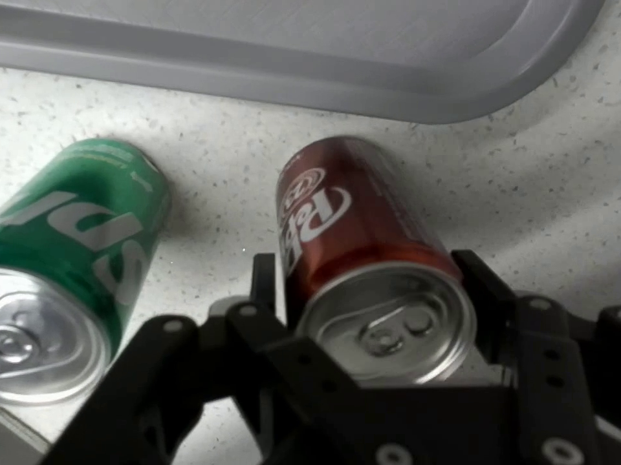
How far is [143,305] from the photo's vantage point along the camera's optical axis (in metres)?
0.253

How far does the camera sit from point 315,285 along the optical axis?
0.135m

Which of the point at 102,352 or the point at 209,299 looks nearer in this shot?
the point at 102,352

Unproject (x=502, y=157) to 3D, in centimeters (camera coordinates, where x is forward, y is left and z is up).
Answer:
(23.2, -9.1, 3.6)

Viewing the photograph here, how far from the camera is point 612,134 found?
0.762ft

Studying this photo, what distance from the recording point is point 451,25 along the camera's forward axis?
198mm

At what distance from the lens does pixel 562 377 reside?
0.294 ft

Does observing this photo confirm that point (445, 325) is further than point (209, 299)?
No

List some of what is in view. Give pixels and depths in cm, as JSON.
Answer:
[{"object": "green can", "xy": [57, 233], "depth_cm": 13.4}, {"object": "gray tray", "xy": [258, 72], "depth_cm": 18.6}, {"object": "red can", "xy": [359, 226], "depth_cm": 14.5}]

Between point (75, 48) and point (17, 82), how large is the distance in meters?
0.041

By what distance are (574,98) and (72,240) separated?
217 mm

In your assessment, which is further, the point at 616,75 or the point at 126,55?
the point at 616,75

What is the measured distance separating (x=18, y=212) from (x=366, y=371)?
11.8 cm

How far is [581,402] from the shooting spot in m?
0.083

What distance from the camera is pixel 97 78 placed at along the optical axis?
179mm

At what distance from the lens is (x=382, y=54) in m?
0.201

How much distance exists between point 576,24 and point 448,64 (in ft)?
0.155

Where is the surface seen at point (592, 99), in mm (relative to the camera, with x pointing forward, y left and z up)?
(223, -127, 60)
